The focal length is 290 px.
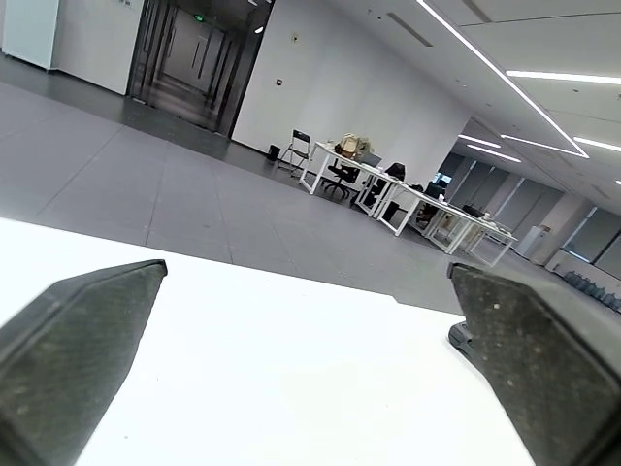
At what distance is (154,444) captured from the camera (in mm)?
217

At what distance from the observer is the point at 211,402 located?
0.870 feet

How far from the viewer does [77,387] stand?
65mm

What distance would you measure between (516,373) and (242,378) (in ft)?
0.919

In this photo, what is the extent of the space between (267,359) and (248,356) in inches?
0.87

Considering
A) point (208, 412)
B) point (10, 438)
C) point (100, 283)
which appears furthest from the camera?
point (208, 412)

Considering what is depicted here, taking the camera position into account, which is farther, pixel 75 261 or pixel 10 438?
pixel 75 261

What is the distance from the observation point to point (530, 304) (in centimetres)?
6.8

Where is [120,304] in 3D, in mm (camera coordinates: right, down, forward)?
(-49, 14, 78)

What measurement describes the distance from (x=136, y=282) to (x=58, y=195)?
1.867 metres

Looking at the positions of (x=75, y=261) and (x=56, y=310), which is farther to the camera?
(x=75, y=261)

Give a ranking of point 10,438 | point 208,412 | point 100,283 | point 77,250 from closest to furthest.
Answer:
point 10,438 → point 100,283 → point 208,412 → point 77,250

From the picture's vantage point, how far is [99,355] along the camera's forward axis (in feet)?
0.233

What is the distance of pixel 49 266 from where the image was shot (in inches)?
12.29

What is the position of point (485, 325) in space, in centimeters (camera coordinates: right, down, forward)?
(5.0, 2.1, 8.3)

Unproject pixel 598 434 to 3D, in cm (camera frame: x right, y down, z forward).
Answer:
(5.4, 3.4, 5.3)

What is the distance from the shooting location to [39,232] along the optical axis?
0.349 m

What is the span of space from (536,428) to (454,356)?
1.848 feet

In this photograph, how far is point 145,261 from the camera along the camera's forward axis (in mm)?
92

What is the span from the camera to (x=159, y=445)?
21.8 cm

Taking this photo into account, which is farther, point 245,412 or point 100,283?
point 245,412

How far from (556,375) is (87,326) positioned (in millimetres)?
103

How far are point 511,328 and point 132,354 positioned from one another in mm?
103
